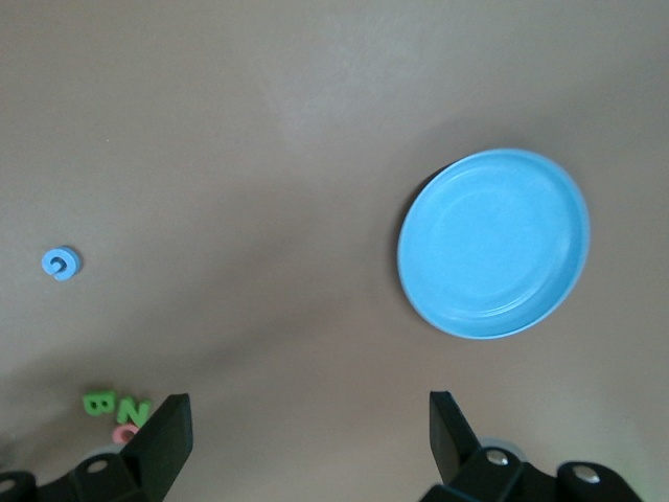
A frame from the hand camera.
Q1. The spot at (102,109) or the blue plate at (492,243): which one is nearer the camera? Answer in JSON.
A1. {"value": "spot at (102,109)"}

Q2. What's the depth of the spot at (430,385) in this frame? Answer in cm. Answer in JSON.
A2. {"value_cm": 47.2}

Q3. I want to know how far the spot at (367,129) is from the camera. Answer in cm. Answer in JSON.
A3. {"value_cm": 39.4}

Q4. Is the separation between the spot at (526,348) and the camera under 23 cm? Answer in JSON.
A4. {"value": false}

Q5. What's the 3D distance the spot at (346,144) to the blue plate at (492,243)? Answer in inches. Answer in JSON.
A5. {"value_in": 7.3}

